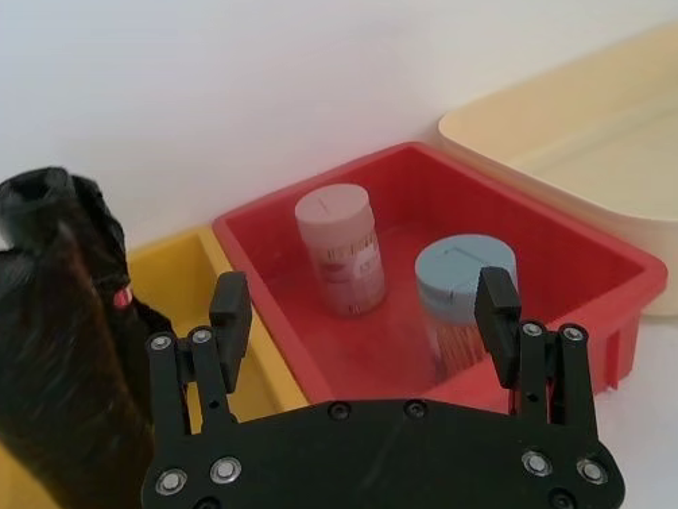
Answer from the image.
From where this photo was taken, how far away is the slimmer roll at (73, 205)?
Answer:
I'd estimate 28.6 centimetres.
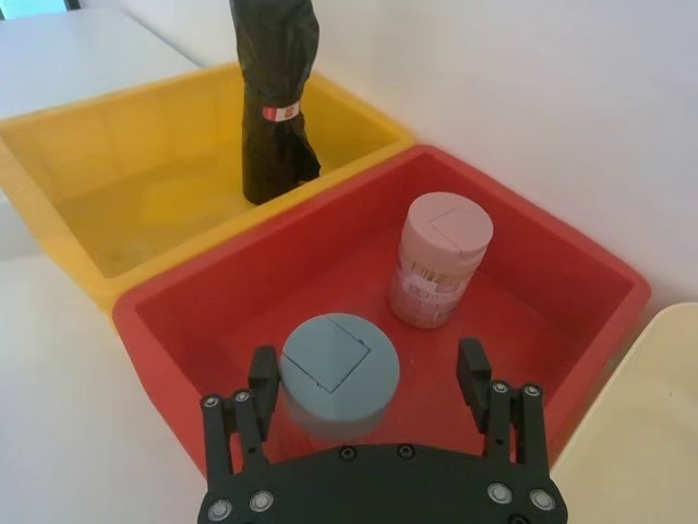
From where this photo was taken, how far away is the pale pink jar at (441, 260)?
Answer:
I'd estimate 23.4 centimetres.
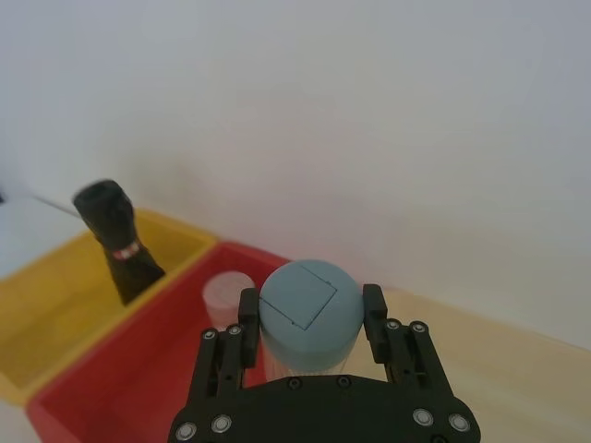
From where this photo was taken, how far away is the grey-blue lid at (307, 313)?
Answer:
I'd estimate 16.2 centimetres.
